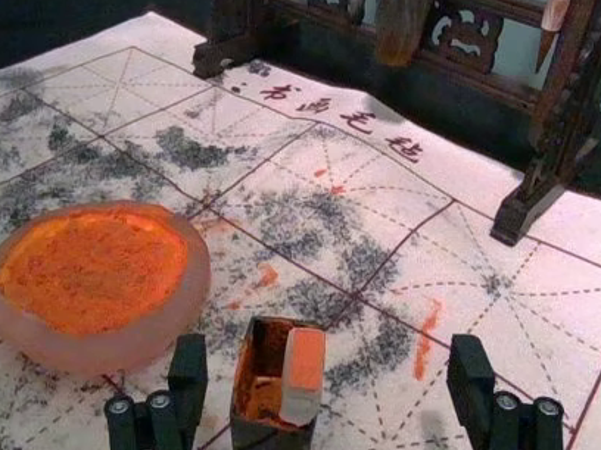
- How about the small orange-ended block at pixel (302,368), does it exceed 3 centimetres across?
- no
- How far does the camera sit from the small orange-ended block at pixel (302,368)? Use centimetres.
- About 16.8 centimetres.
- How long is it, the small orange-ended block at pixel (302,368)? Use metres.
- Roughly 0.028 metres.
